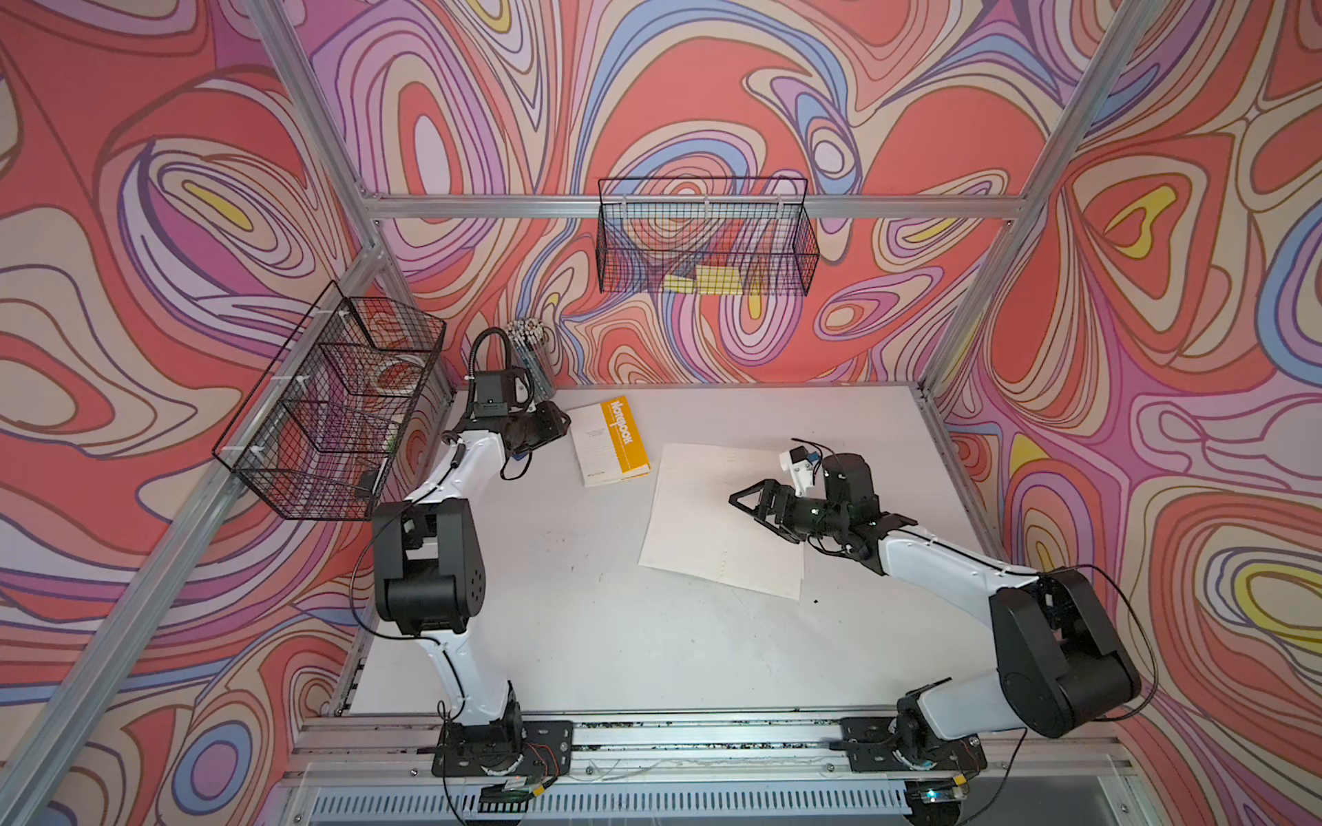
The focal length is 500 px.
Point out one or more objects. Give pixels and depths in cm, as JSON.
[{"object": "yellow sticky notes", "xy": [704, 280], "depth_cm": 83.7}]
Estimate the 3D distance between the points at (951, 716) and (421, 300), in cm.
114.7
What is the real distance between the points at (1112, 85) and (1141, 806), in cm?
105.1
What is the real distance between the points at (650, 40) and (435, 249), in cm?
53.5
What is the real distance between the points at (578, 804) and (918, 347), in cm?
112.9
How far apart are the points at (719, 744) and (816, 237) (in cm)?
91.3
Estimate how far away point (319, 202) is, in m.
0.815
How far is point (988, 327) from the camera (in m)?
1.048
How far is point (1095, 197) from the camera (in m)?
0.786
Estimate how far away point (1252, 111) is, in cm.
57.3
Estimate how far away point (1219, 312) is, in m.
0.606
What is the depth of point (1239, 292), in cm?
58.5
